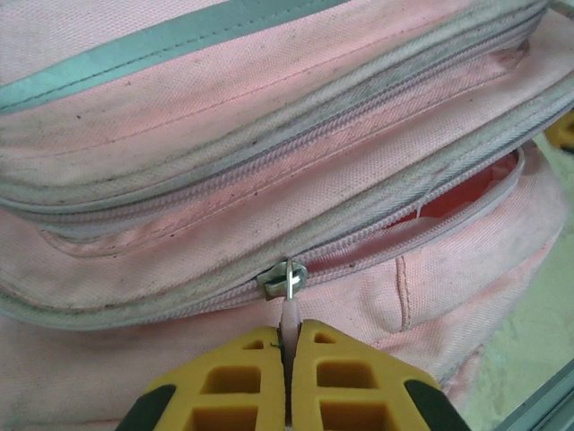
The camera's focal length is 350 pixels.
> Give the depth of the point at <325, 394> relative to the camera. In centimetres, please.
6.0 cm from the camera.
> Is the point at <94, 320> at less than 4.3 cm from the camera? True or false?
False
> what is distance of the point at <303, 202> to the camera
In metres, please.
Somewhere near 0.102 m.
